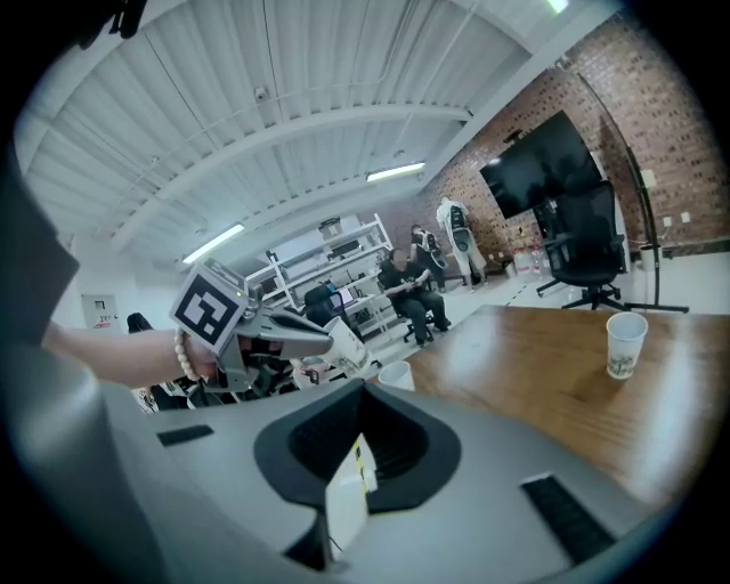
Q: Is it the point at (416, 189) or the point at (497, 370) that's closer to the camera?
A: point at (497, 370)
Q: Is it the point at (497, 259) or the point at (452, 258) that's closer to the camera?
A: point at (497, 259)
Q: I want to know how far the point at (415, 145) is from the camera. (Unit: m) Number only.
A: 2.56
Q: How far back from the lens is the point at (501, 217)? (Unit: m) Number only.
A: 2.32
